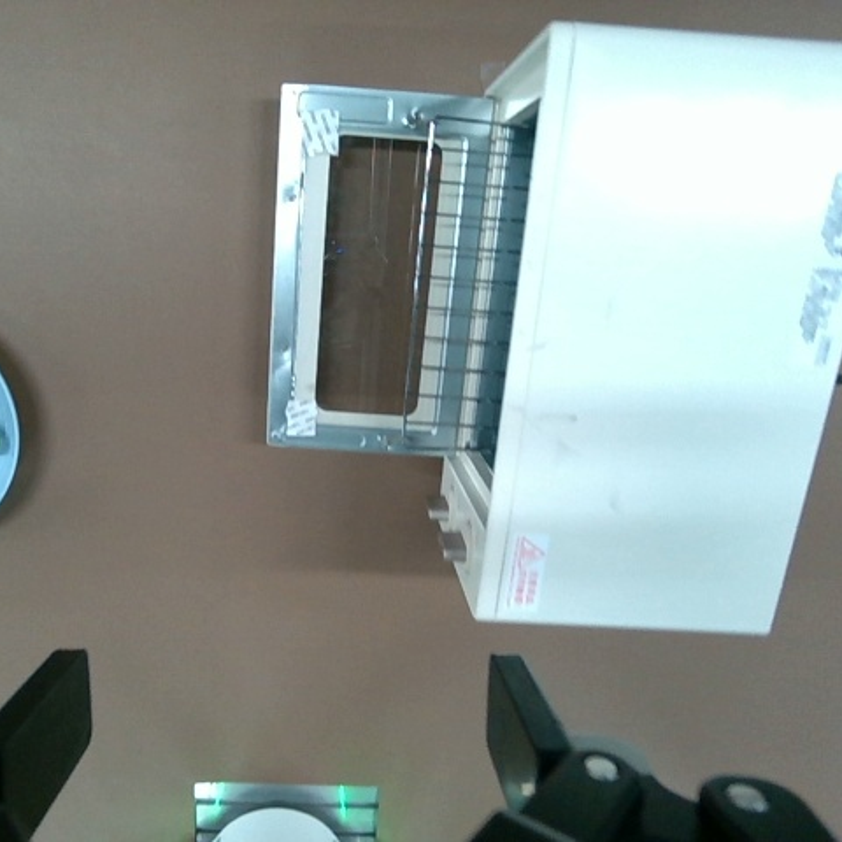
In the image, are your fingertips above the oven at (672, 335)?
no

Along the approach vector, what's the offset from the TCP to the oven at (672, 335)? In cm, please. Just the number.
26

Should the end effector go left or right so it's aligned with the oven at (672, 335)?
right

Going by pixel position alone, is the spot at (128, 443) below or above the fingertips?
above

